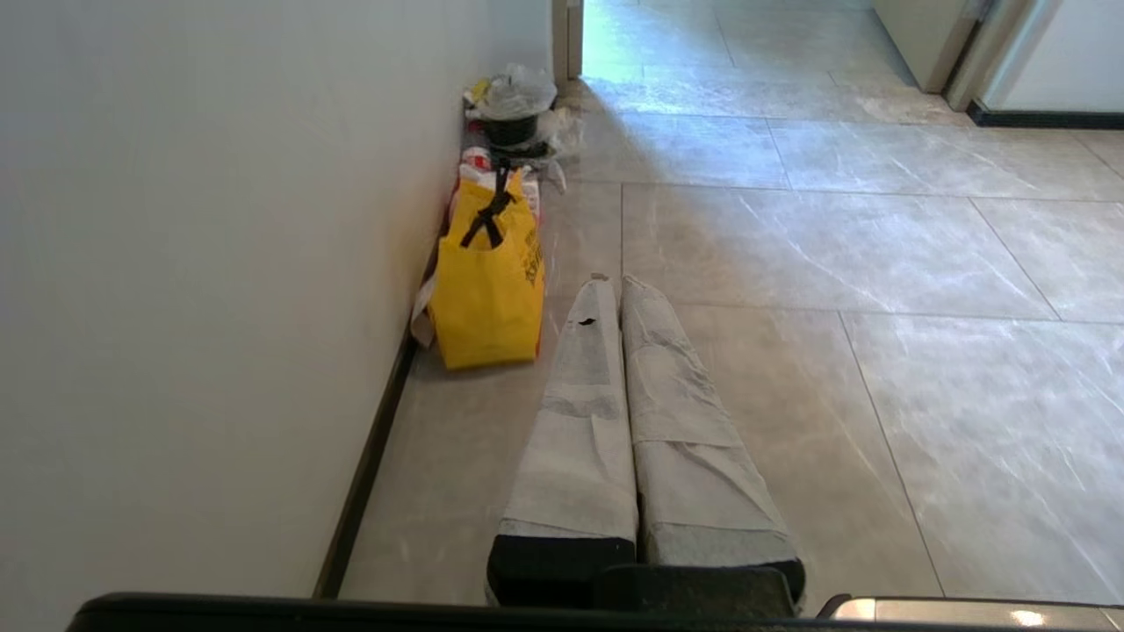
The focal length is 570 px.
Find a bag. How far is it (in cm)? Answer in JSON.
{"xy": [486, 304], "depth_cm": 86.5}
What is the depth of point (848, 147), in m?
1.529
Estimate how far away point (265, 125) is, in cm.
55.6
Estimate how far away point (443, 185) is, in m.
1.206
